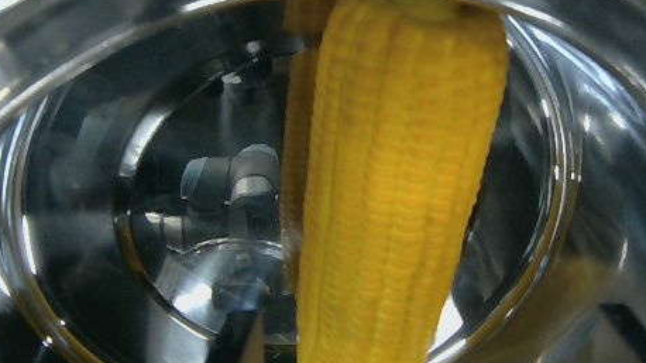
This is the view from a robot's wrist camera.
1. What is the fingertip distance to the corn at (412, 69)?
6.5 cm.
2. How far away is the pot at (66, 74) from the hand's fingertips?
10.1 cm.
